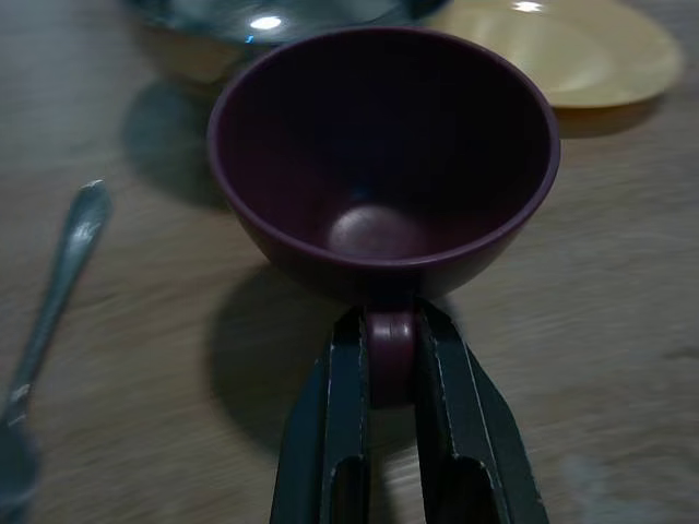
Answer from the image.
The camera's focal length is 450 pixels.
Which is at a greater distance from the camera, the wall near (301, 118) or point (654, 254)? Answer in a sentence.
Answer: No wall in view, so I can't say.
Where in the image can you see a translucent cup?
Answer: This image doesn't seem to have a translucent cup in it.
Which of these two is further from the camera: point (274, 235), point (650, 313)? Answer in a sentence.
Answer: Depth comparison of point (274, 235) and point (650, 313): the farther is point (650, 313).
